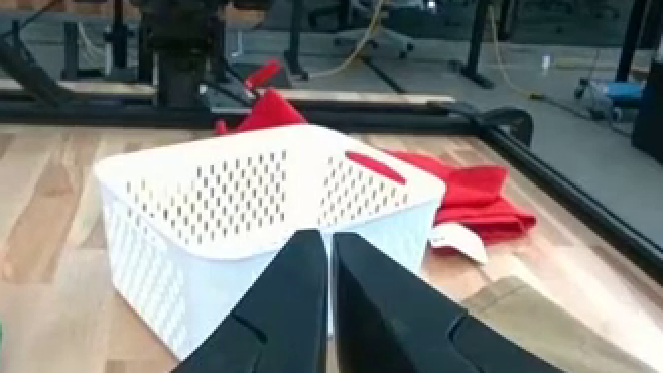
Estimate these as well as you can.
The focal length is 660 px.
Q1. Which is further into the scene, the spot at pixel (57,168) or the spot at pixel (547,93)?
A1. The spot at pixel (547,93) is more distant.

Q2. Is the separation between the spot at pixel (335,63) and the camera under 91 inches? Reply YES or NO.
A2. NO.

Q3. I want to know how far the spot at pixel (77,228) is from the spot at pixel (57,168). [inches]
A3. roughly 4.9 inches

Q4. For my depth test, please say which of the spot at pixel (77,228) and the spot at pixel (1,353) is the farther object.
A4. The spot at pixel (77,228) is the more distant one.

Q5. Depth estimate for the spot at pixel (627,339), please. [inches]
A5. The camera is 17.8 inches from the spot at pixel (627,339).

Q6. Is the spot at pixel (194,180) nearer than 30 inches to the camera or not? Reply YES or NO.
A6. YES.

